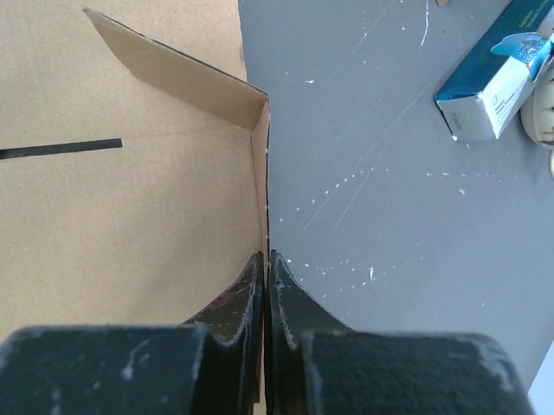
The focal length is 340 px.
- depth of point <93, 183> (millimetres): 166
- point <141, 196> depth estimate (millimetres): 176
- range to point <300, 111> (millimetres): 240
- camera-to-point <457, 299> distance (millimetres): 343
- measured depth of point <131, 100> (millimetres): 172
- point <389, 66> camera distance (millimetres): 274
